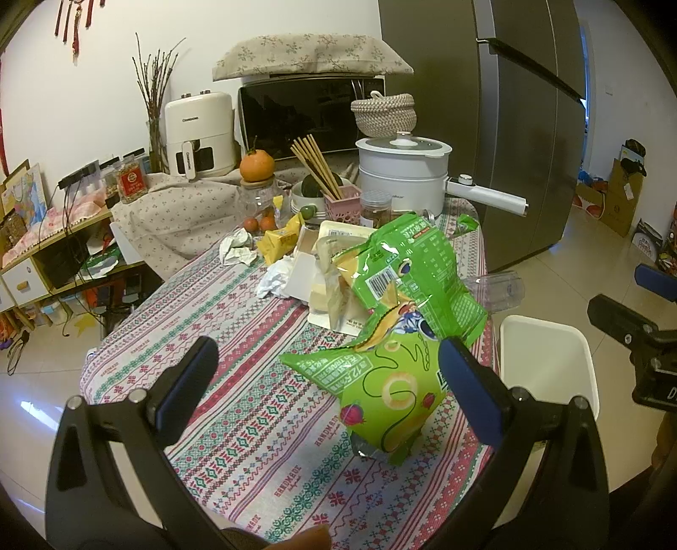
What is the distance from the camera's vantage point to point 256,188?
0.548 meters

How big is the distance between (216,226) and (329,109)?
500 millimetres

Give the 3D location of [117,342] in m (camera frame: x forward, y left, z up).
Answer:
(0.321, 0.358, -0.131)

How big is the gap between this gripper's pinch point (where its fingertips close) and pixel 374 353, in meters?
0.060

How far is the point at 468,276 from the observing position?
0.420 metres

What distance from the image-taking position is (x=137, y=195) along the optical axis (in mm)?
667

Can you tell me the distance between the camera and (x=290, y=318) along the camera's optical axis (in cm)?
37.7

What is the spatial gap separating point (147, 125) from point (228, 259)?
0.707m

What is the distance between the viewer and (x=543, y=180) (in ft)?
2.222

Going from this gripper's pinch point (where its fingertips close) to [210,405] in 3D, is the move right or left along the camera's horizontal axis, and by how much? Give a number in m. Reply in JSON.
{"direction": "left", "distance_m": 0.140}

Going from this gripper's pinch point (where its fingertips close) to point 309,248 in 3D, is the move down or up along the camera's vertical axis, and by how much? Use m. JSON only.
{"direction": "up", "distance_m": 0.058}

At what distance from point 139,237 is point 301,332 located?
2.204 ft

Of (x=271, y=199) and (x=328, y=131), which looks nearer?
(x=271, y=199)

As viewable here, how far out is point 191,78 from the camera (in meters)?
0.705

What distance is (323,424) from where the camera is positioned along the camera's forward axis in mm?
234

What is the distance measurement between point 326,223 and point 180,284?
1.099 feet

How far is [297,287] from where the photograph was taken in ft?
1.175

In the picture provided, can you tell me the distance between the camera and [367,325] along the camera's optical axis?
23.2 centimetres

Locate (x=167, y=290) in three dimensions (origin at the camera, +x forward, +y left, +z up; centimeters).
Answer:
(44.2, 31.5, -4.9)

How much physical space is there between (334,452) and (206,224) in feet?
2.387

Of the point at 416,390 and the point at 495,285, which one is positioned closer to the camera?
the point at 416,390

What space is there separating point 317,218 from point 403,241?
0.337m

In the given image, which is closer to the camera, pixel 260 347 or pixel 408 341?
pixel 408 341

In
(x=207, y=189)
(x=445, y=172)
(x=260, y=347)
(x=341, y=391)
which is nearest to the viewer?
(x=341, y=391)

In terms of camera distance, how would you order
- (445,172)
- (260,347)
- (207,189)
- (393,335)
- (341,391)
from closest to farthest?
(341,391), (393,335), (260,347), (445,172), (207,189)

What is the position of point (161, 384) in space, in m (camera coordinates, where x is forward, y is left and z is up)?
(0.067, 0.055, -0.040)

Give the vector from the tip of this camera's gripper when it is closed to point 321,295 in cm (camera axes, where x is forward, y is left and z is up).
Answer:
(20.6, 0.7, -0.3)
